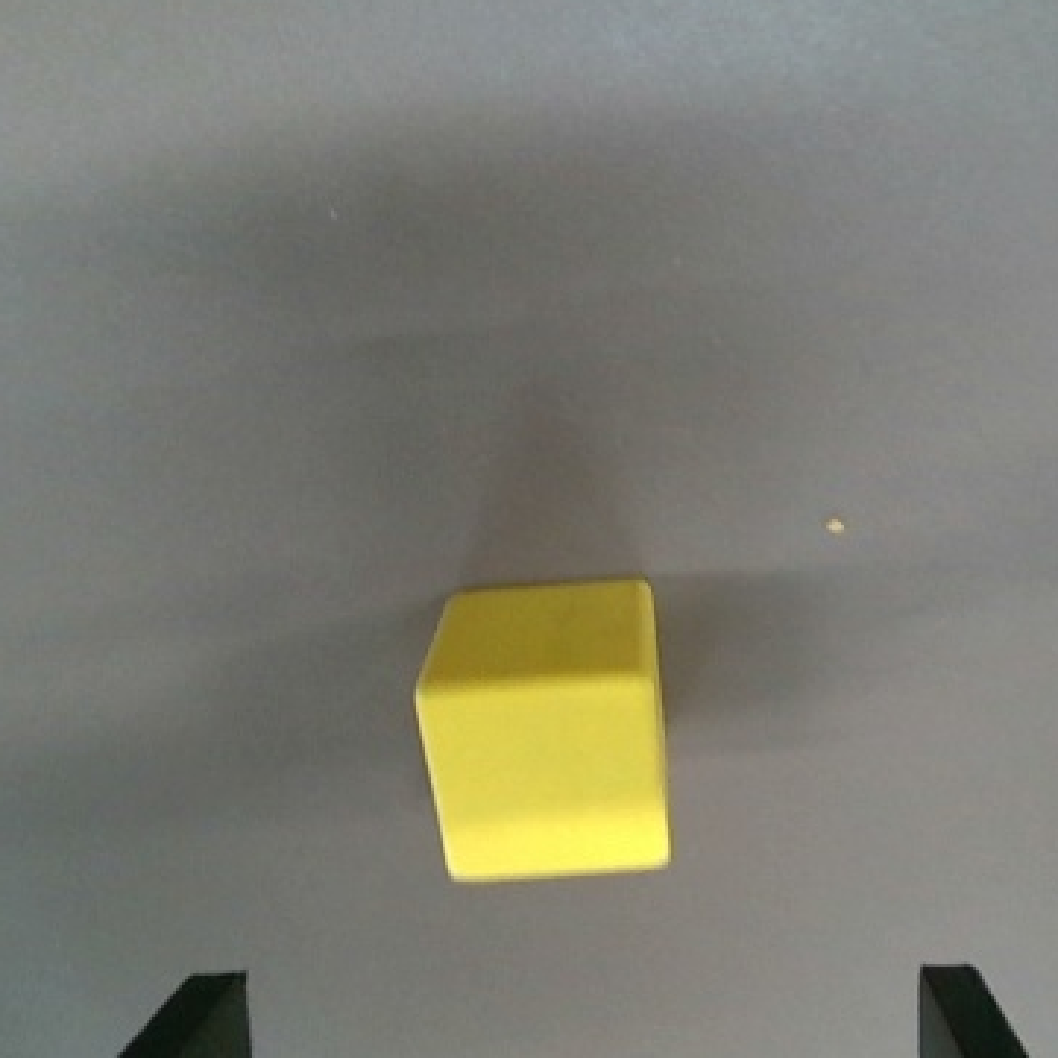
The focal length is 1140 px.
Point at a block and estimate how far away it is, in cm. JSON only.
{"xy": [552, 728], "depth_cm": 24.3}
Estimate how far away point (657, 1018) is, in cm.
33.7
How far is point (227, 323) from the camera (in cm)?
25.3
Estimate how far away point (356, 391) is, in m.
0.26
